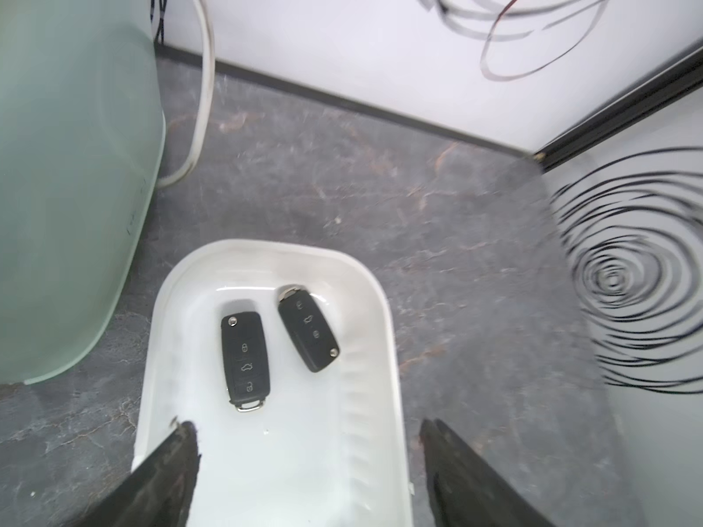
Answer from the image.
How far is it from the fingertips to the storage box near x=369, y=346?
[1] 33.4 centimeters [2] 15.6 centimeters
[2]
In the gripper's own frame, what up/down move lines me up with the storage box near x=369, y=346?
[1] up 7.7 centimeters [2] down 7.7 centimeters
[2]
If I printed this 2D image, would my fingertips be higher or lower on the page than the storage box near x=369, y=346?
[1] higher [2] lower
[2]
